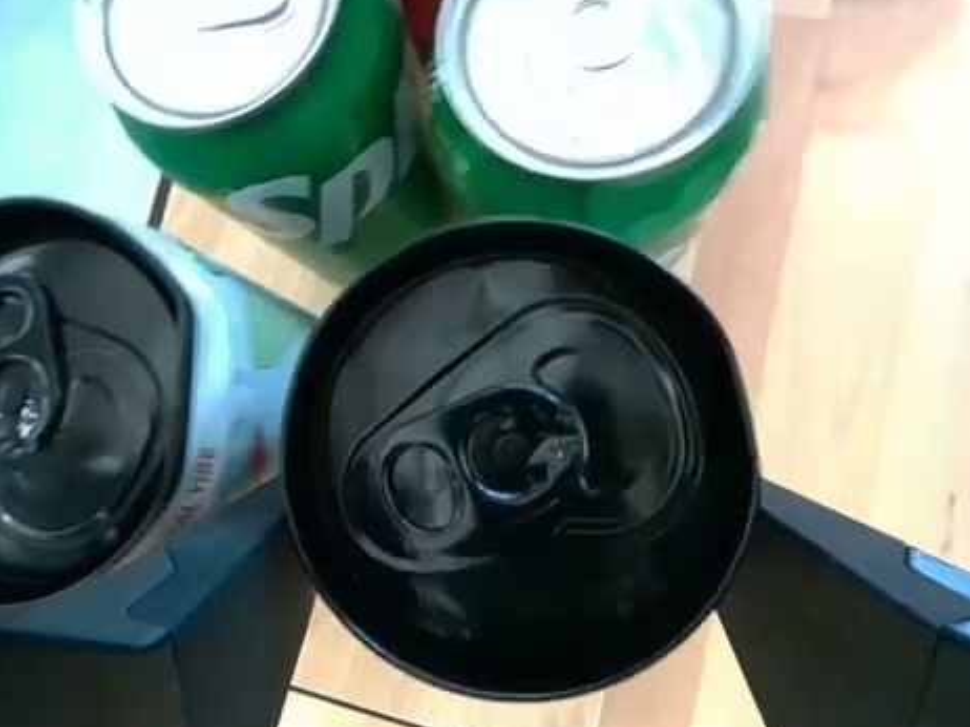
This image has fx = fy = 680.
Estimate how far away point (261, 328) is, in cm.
10.5
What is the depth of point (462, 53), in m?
0.123
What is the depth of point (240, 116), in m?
0.128
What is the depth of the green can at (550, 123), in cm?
12.2
